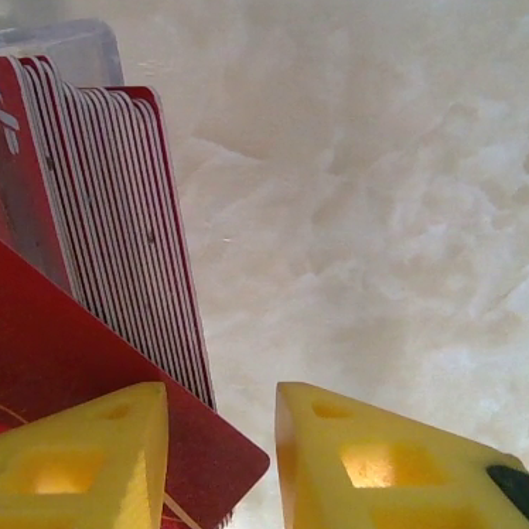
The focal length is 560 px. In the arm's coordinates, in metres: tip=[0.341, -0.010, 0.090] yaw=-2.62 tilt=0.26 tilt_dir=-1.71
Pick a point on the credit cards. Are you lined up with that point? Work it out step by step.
Credit cards: at (128, 236)
Going straight down, the gripper lands at: (220, 399)
Error right in the image ≈ -0.014 m
Error up in the image ≈ 0.031 m
Image right, in the arm's axes = (cos(yaw), sin(yaw)) = (cos(-2.62), sin(-2.62)) = (-0.867, -0.498)
Image up, in the arm's axes = (-sin(yaw), cos(yaw)) = (0.498, -0.867)
Move = error right × image right + error up × image up = -0.014 × (-0.867, -0.498) + 0.031 × (0.498, -0.867) = (0.028, -0.020) m
Goal = tip + move = (0.341, -0.010) + (0.028, -0.020) = (0.369, -0.030) m
Length of the move = √(0.028² + (-0.020)²) = 0.034 m
Lined up (within 0.02 m)? 0.034 ≥ 0.02, so no
